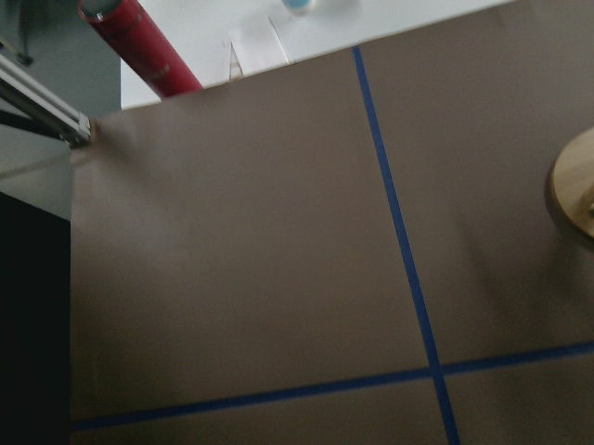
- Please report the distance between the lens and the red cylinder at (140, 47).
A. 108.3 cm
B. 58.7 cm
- B.
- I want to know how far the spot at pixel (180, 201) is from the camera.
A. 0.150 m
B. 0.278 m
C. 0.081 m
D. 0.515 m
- D.
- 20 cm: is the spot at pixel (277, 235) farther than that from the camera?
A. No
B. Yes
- B.
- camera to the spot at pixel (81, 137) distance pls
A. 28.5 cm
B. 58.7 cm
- B.
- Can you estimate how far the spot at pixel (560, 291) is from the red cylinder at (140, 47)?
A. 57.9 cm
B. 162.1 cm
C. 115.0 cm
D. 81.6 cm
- A.
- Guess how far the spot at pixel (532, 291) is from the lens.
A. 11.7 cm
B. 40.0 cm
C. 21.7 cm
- B.
